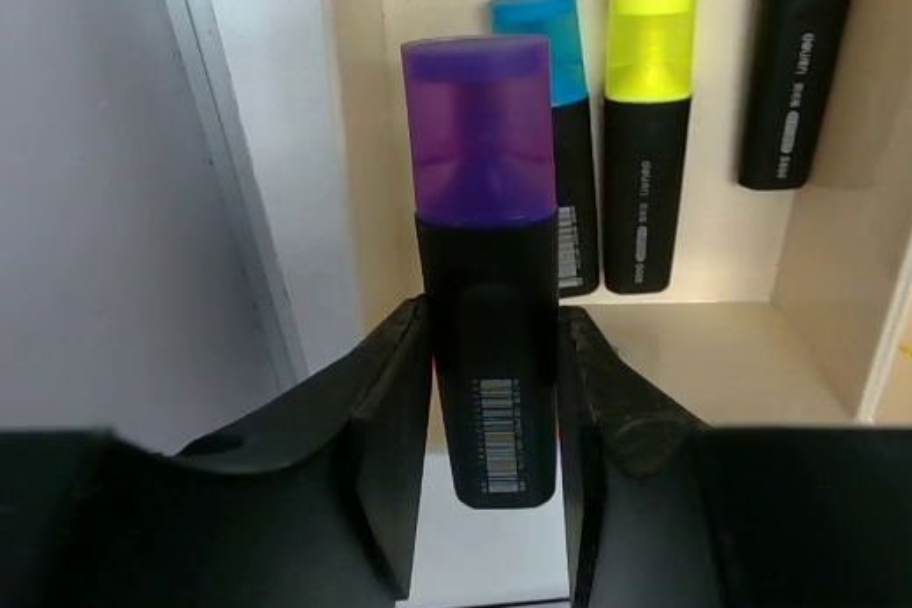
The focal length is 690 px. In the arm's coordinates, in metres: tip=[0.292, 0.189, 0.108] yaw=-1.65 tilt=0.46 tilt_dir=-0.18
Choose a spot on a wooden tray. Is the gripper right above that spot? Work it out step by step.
Wooden tray: at (345, 78)
Where the gripper would land: (496, 319)
Offset right in the picture ≈ -0.035 m
Offset up in the picture ≈ 0.045 m
Picture right, in the arm's axes = (cos(yaw), sin(yaw)) = (cos(-1.65), sin(-1.65)) = (-0.079, -0.997)
Picture up, in the arm's axes = (-sin(yaw), cos(yaw)) = (0.997, -0.079)
Move = offset right * picture right + offset up * picture up = -0.035 * (-0.079, -0.997) + 0.045 * (0.997, -0.079) = (0.048, 0.031) m
Target = tip + move = (0.292, 0.189) + (0.048, 0.031) = (0.340, 0.220) m
Length of the move = sqrt(0.048^2 + 0.031^2) = 0.057 m
Lined up (within 0.02 m)? 0.057 >= 0.02, so no
